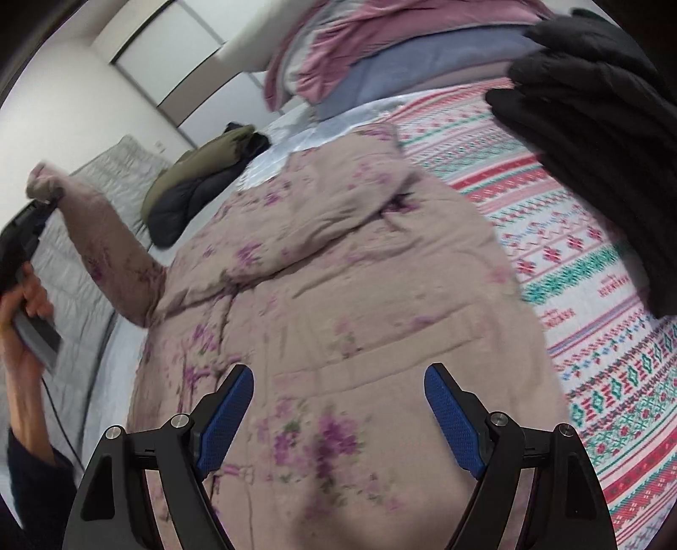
(1) Work out how far the point at (473, 223) is from the camera's viewpoint. Tell me briefly.
Solution: Roughly 16 cm from the viewpoint.
(2) Work out how far the point at (242, 143) is from the camera's viewpoint. Tell me briefly.
Solution: Roughly 68 cm from the viewpoint.
(3) Work out how far the point at (496, 423) is from the camera's viewpoint. Tell me briefly.
Solution: Roughly 7 cm from the viewpoint.
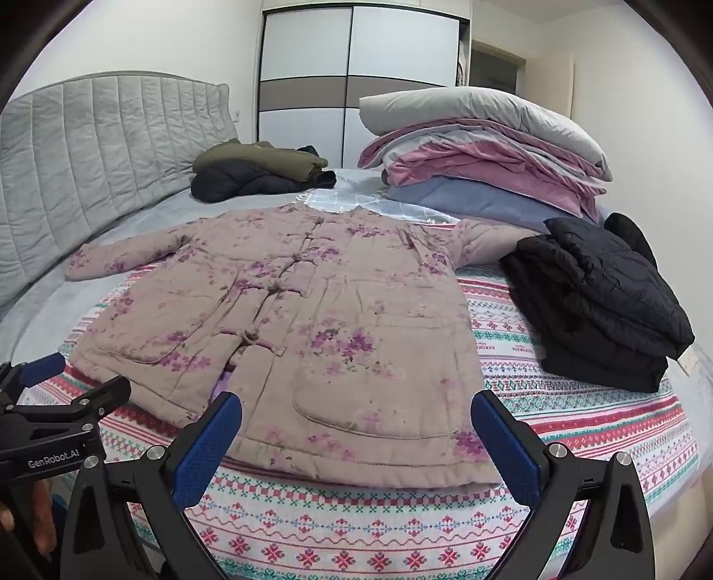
(4) Work out how far the point at (414, 421) is from the camera's viewpoint. Tell me briefly.
Solution: Roughly 21 cm from the viewpoint.
(5) Work out how far the point at (318, 419) is from the camera's viewpoint. Tell me briefly.
Solution: Roughly 21 cm from the viewpoint.
(6) Work out how far the point at (246, 406) is from the camera's viewpoint. Tell me briefly.
Solution: Roughly 20 cm from the viewpoint.
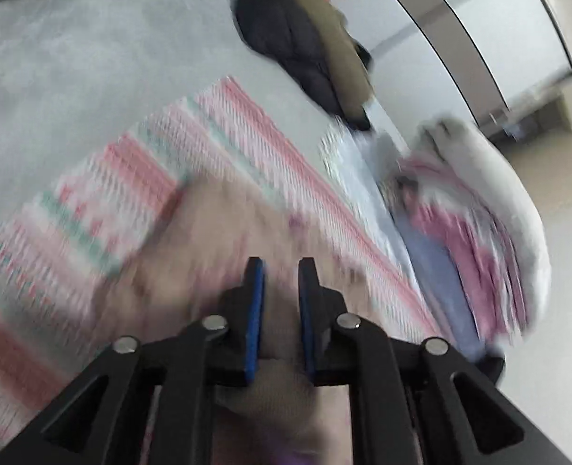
(7) Work out how far the point at (138, 249) is from the camera's viewpoint. Tell me briefly.
Solution: Roughly 33 cm from the viewpoint.
(8) Work out how far the point at (511, 261) is from the camera's viewpoint. Tell me briefly.
Solution: Roughly 67 cm from the viewpoint.
(9) Work out how far the point at (344, 197) is from the camera's viewpoint. Tell me briefly.
Solution: Roughly 72 cm from the viewpoint.
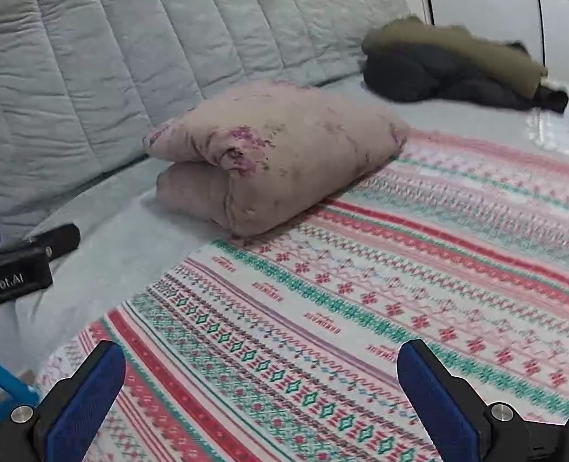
(10) Work out how far the point at (112, 210) is from the camera's viewpoint. Tell me briefly.
Solution: Roughly 56 cm from the viewpoint.
(11) Work out how far the point at (318, 194) is from the camera's viewpoint. Tell me briefly.
Solution: Roughly 43 cm from the viewpoint.
(12) Work out how far the point at (497, 284) is from the camera's viewpoint. Tell me briefly.
Solution: Roughly 29 cm from the viewpoint.
